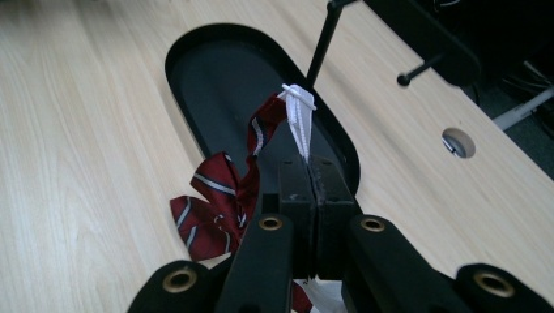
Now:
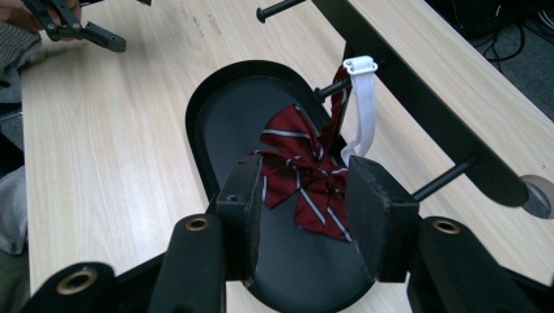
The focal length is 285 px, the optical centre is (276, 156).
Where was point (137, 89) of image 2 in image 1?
[103, 43]
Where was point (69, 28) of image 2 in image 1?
out of view
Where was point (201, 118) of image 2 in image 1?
[177, 73]
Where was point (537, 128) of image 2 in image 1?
[453, 95]
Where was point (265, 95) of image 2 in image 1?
[239, 57]
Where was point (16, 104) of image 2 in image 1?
out of view
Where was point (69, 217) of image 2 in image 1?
[30, 165]
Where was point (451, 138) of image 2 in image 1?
[427, 43]
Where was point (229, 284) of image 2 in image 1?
hidden
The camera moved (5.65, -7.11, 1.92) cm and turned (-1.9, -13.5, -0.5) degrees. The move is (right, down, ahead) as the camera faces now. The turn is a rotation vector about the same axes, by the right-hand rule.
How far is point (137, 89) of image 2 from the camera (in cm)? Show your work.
In image 1: (103, 43)
Lens distortion: small
With the camera's turn undone = (103, 43) rotated by (1.9, 13.5, 0.5) degrees = (184, 43)
Shift in x = 184 - 137 = 47 px
Pixels from centre = 184 - 276 = -92 px
Depth = (focal length * move right - pixels from centre * move ahead) / shift = (285 * 5.65 - (-92) * 1.92) / 47 = (1610.25 - (-176.64)) / 47 = 1786.89 / 47 = 38.0 cm
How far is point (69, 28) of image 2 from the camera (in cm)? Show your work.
In image 1: out of view, so can't triangulate
Depth by eye: about 31.0 cm
